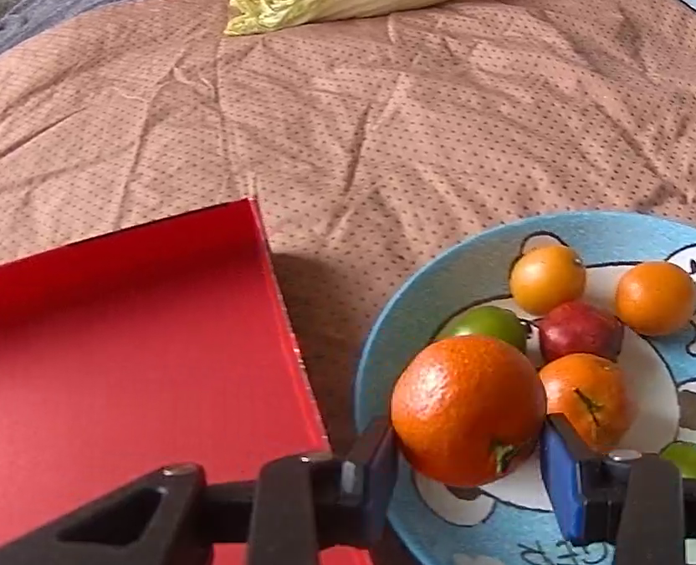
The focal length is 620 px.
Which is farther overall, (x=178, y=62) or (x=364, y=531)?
(x=178, y=62)

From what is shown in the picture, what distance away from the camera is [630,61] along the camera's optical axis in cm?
40.9

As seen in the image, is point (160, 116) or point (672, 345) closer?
point (672, 345)

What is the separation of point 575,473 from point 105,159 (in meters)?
0.364

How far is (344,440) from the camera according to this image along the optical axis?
0.753 feet

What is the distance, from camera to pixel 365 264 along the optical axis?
291mm

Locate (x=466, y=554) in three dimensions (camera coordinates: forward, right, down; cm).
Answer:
(18.5, 3.5, 8.8)

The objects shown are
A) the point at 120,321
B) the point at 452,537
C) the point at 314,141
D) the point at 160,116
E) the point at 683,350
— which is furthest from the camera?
the point at 160,116

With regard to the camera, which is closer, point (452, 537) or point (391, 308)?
point (452, 537)

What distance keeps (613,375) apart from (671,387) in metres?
0.050

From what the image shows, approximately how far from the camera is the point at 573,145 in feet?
1.104

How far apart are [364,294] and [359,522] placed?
182 millimetres

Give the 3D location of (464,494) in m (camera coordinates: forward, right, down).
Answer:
(0.210, 0.040, 0.076)

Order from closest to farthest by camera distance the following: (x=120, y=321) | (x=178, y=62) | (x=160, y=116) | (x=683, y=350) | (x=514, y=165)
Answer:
(x=683, y=350) → (x=120, y=321) → (x=514, y=165) → (x=160, y=116) → (x=178, y=62)

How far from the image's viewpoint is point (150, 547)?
7.7 centimetres

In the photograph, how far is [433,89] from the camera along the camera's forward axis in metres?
0.381

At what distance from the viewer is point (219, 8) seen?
1.686 feet

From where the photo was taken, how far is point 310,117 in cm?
38.5

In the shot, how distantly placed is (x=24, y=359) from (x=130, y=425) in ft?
0.244

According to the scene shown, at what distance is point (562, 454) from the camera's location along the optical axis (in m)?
0.113

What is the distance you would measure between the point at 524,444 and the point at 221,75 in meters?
0.380

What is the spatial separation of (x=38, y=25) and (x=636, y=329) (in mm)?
652

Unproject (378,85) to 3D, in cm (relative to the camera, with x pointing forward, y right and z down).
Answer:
(39.6, 1.7, -13.0)
